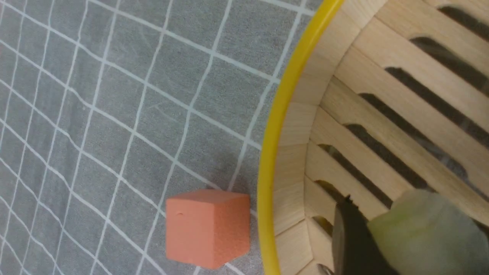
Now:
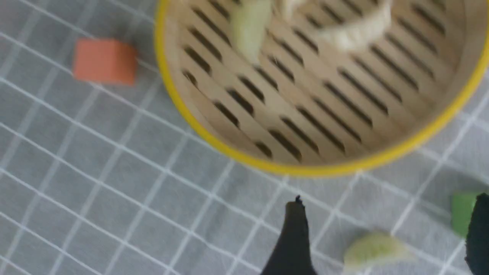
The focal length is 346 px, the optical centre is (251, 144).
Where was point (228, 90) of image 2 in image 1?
out of view
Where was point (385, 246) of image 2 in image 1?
out of view
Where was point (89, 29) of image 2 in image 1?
[191, 166]
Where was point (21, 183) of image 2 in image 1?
out of view
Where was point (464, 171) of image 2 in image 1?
out of view
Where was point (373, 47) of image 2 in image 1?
out of view
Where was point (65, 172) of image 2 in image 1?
out of view
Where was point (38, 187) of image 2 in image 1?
out of view
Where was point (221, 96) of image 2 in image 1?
out of view
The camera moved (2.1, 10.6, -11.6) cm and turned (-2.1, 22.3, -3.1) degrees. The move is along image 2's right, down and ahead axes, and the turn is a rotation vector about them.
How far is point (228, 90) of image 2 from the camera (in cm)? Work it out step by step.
Match in image 1: out of view, so can't triangulate
Depth ≈ 27.4 cm
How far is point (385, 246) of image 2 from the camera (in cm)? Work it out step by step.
Match in image 1: out of view, so can't triangulate
Depth ≈ 27.7 cm
